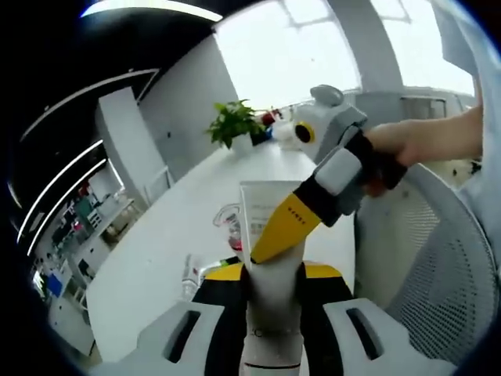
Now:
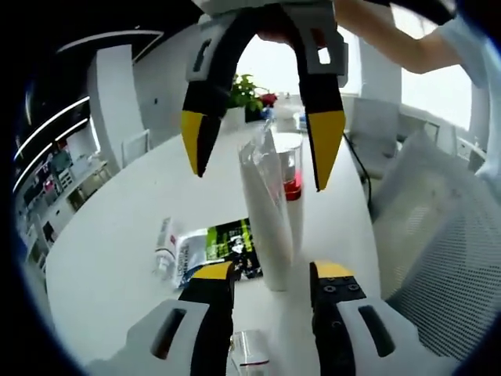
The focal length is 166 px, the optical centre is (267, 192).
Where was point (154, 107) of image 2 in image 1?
[169, 141]
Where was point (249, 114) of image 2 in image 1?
[255, 138]
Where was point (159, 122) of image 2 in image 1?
[177, 153]
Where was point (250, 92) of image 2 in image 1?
[250, 117]
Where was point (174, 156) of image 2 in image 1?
[193, 190]
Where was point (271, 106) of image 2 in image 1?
[273, 124]
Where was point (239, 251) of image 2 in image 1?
hidden
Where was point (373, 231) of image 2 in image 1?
[356, 252]
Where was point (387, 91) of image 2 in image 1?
[385, 77]
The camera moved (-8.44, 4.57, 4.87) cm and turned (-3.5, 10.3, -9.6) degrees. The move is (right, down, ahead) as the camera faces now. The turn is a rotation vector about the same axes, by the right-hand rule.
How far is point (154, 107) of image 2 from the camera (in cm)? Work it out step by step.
In image 1: (169, 141)
Lens distortion: too large to triangulate
Estimated depth ≈ 209.4 cm
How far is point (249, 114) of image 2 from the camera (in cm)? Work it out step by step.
In image 1: (255, 138)
Lens distortion: too large to triangulate
Estimated depth ≈ 98.1 cm
